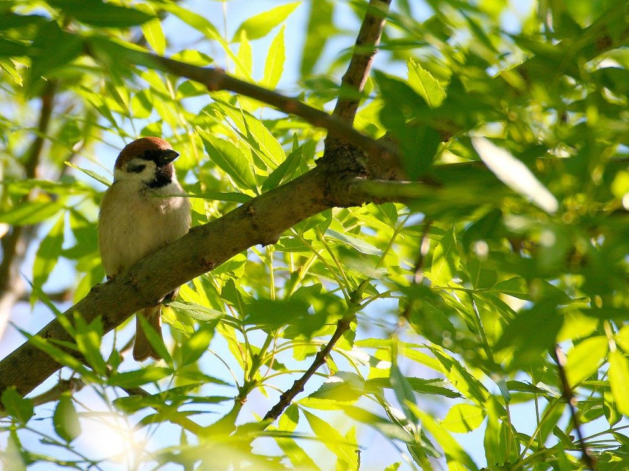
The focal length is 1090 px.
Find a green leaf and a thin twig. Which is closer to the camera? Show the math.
Green leaf: pixel (405, 133), depth ≈ 53.6 cm
Thin twig: pixel (319, 355), depth ≈ 70.2 cm
Compare the depths: 53.6 < 70.2
Closer to the camera: green leaf
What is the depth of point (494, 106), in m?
0.52
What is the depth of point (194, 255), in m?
0.71
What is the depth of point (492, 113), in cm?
52.2
